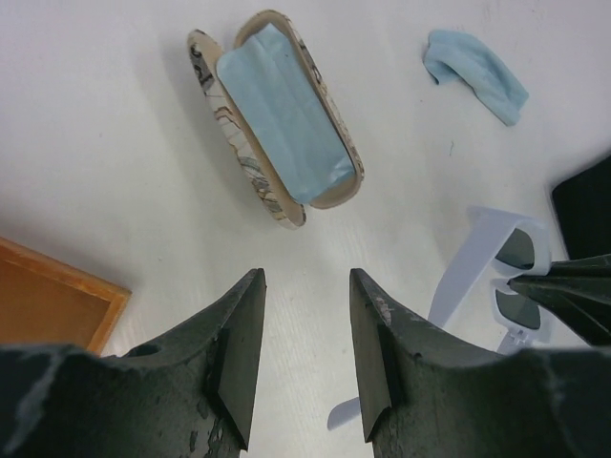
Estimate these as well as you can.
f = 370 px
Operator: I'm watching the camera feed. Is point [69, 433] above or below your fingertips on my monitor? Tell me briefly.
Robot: Point [69, 433] appears below the fingertips in the image.
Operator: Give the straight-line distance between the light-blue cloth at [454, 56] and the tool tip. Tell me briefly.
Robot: Something like 0.339 metres.
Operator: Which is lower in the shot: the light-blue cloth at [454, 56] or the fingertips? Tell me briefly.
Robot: In the shot, the fingertips appear lower than the light-blue cloth at [454, 56].
